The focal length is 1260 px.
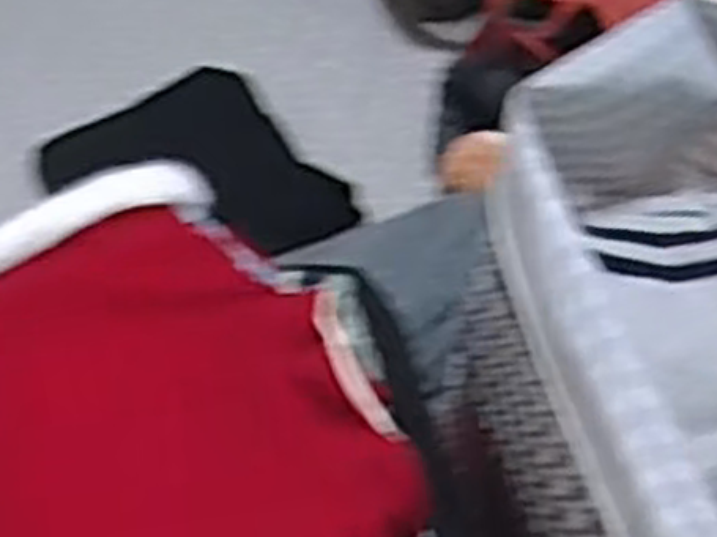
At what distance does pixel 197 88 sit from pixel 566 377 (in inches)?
36.45

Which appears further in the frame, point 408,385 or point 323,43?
point 323,43

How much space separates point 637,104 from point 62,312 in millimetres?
349

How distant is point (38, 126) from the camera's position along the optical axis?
59.76 inches

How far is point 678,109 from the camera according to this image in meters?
0.78

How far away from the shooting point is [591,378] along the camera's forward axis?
0.56m

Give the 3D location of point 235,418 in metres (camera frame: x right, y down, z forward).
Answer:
(-0.058, 0.071, 0.618)

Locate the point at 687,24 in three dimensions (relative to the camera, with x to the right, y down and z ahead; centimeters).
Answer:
(21.1, -15.6, 78.7)

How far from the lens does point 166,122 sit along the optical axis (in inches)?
56.04

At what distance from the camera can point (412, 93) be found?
151.0 cm

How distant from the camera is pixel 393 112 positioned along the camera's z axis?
4.882ft

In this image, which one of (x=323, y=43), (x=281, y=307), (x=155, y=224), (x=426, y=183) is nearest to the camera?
(x=281, y=307)

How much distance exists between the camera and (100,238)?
0.72 meters

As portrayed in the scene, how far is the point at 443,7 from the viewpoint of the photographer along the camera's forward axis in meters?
1.54

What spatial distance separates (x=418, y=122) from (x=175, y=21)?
383mm

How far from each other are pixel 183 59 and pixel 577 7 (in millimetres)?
529

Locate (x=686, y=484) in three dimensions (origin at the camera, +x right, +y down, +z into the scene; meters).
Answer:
(0.137, 0.090, 0.524)

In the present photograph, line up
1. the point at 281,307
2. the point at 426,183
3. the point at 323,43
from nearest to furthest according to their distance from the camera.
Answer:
the point at 281,307 < the point at 426,183 < the point at 323,43

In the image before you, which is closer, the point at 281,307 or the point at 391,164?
the point at 281,307

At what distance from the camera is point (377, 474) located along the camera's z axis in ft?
1.87

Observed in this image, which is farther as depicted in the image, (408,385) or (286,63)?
(286,63)

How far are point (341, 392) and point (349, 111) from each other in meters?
0.91

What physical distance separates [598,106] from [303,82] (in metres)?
0.84
